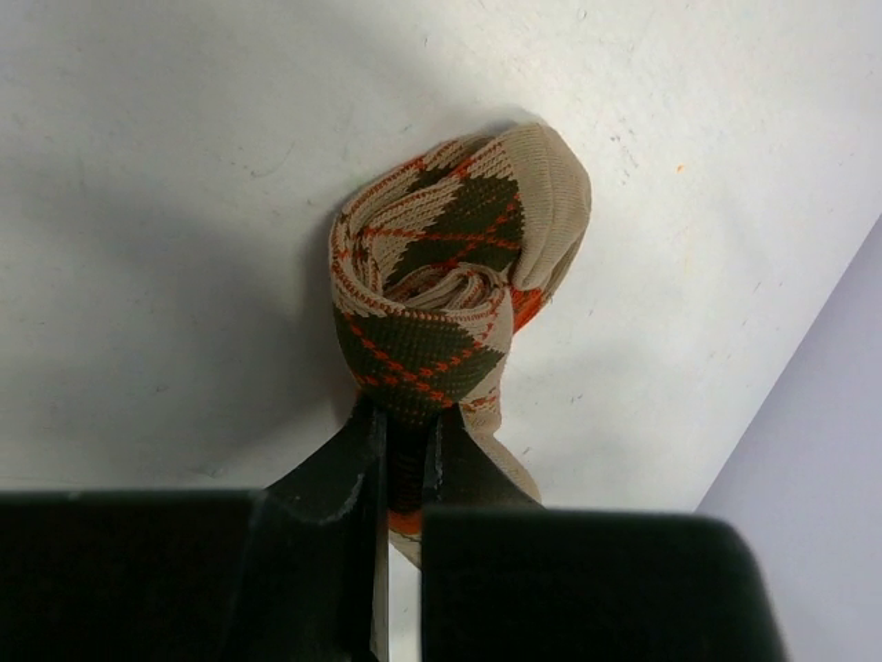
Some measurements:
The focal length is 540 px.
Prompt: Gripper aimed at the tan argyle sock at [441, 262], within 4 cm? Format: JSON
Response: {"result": true}

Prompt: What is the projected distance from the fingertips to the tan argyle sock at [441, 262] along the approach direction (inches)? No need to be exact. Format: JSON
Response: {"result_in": 1}

